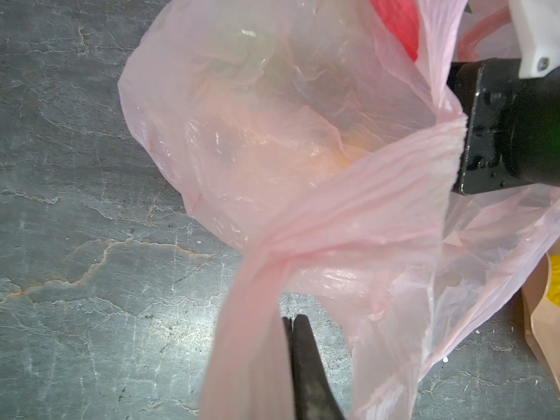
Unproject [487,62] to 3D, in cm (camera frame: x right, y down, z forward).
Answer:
(9.7, -6.4, 10.1)

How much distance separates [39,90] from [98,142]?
0.180 feet

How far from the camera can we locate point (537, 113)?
0.327 feet

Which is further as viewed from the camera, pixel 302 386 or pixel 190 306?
pixel 190 306

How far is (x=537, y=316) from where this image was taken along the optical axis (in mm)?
285

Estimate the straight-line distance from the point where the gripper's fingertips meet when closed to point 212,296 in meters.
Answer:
0.138

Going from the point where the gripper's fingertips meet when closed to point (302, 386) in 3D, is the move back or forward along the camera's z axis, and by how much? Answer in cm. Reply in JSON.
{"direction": "back", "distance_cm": 3.4}

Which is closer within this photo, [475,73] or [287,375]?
[287,375]

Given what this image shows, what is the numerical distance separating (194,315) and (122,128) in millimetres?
161

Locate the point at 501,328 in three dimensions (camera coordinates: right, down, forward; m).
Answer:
(0.277, 0.139, 0.282)

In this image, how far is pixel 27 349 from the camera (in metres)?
0.189

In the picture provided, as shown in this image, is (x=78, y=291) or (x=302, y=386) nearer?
(x=302, y=386)

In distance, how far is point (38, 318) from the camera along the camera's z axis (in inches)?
7.50

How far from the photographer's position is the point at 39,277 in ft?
0.627

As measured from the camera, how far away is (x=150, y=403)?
204mm

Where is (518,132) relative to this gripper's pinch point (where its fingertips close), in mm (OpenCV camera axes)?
(112, -83, 12)

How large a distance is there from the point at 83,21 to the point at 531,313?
49.8 cm

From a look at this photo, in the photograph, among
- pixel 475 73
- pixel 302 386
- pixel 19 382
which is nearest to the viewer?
pixel 302 386

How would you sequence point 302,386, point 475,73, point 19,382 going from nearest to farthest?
point 302,386 → point 475,73 → point 19,382

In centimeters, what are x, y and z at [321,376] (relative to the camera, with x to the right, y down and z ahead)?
(1.2, 4.3, 6.6)

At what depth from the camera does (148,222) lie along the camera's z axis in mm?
207

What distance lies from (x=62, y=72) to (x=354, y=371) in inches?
13.77

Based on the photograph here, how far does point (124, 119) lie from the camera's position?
0.672ft

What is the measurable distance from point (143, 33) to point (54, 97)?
0.284 feet

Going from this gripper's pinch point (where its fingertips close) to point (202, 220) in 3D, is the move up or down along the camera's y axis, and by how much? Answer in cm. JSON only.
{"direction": "up", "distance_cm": 3.9}

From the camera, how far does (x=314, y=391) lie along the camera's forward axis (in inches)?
2.43

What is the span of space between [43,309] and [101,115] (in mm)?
147
